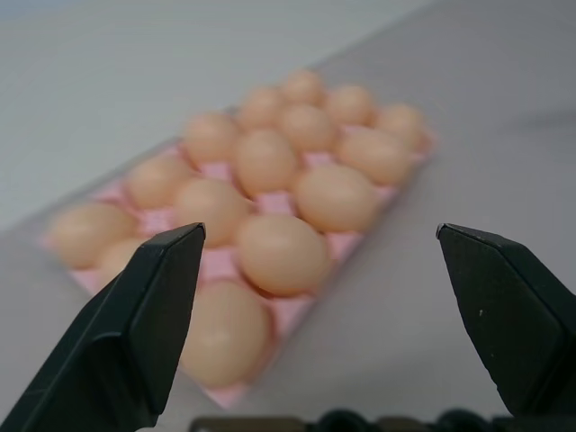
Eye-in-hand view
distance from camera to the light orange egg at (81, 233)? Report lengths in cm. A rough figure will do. Around 17 centimeters.
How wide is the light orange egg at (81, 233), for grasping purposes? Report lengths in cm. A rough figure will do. Around 4 centimeters.
